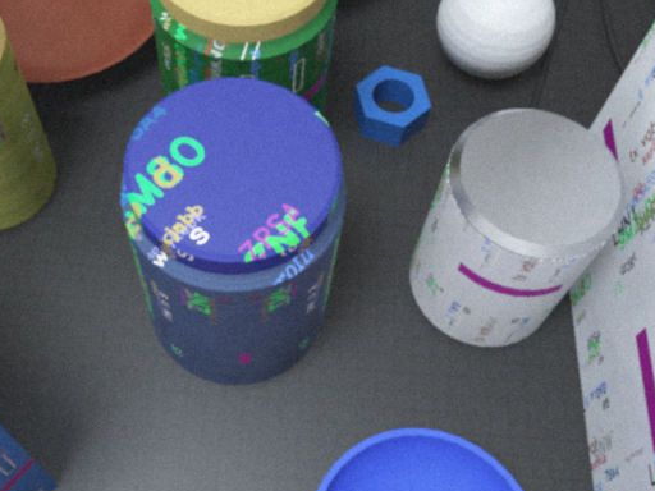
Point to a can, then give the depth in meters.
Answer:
(514, 224), 0.349 meters

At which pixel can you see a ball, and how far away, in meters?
(495,19), 0.467 meters

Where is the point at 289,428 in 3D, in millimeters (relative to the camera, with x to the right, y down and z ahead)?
(-19, 89, 415)

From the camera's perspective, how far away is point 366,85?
487 mm

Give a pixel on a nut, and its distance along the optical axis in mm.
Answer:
[397,92], 501 mm

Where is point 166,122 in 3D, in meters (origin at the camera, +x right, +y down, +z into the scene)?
(-0.062, -0.048, 0.323)

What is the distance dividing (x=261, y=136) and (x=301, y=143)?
0.016m

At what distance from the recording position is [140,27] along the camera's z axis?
50.3 cm

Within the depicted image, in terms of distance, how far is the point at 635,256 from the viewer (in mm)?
380

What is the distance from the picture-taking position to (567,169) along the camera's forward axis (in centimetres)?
36.3

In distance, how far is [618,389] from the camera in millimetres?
391

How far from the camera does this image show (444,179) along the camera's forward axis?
370 mm

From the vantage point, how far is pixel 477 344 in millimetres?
436

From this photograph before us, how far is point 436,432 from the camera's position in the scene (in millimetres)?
384
